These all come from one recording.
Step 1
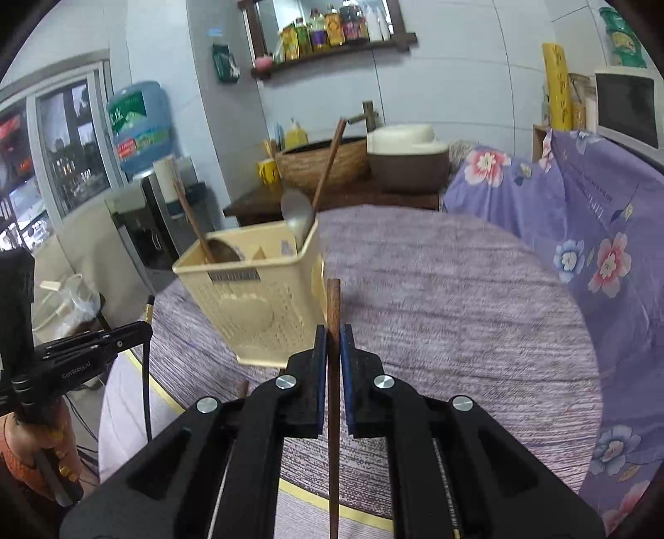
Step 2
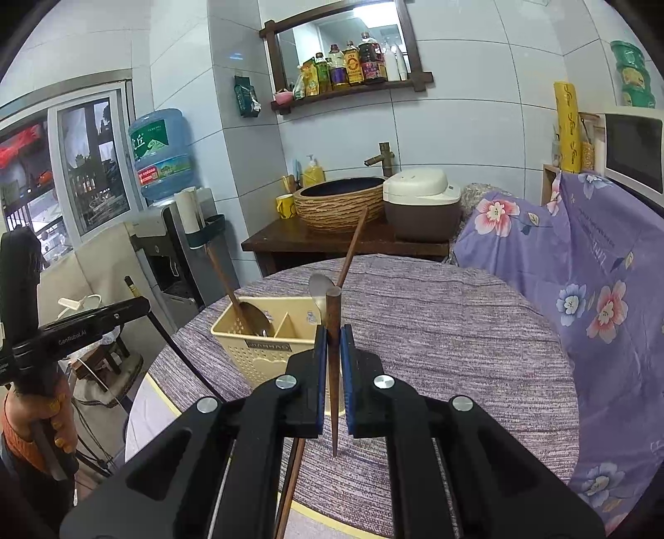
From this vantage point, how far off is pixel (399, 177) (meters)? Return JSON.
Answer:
{"value_m": 0.705}
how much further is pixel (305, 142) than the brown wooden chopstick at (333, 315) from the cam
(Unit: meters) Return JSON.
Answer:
{"value_m": 1.054}
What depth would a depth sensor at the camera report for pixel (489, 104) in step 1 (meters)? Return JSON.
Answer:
{"value_m": 0.760}
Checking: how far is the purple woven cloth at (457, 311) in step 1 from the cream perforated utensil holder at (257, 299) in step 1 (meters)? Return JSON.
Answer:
{"value_m": 0.246}
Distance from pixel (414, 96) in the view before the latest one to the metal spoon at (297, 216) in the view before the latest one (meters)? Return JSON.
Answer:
{"value_m": 1.004}
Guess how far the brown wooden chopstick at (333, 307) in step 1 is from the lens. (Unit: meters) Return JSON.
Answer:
{"value_m": 0.135}
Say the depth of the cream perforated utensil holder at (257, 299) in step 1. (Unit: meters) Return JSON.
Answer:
{"value_m": 0.217}
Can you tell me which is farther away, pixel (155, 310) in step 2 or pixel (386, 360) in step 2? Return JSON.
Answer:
{"value": "pixel (155, 310) in step 2"}
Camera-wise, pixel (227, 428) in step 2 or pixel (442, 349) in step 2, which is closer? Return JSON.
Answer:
{"value": "pixel (227, 428) in step 2"}
